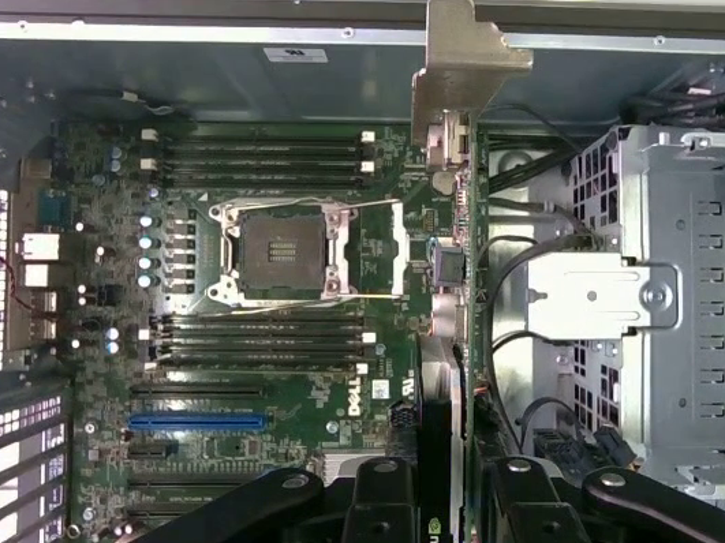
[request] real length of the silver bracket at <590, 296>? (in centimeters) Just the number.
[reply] 8.3
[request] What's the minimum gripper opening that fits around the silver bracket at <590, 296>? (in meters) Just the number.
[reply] 0.048
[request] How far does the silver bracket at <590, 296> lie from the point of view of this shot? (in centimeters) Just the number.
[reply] 29.8
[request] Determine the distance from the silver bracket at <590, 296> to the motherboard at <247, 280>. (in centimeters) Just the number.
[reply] 22.5
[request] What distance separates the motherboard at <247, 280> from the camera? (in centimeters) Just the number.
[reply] 37.0
